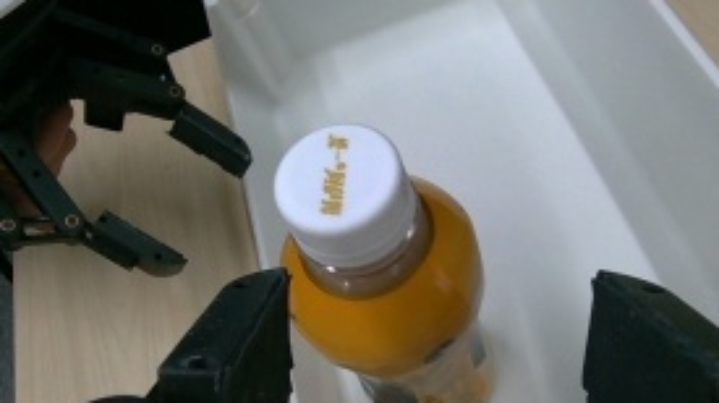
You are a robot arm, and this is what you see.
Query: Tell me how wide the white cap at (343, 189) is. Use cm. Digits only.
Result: 2.7
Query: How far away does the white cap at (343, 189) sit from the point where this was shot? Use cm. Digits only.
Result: 12.2
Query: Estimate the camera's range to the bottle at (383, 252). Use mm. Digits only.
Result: 130
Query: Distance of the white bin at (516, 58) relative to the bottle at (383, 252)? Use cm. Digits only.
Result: 26.6
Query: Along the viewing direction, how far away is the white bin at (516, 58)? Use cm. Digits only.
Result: 34.9
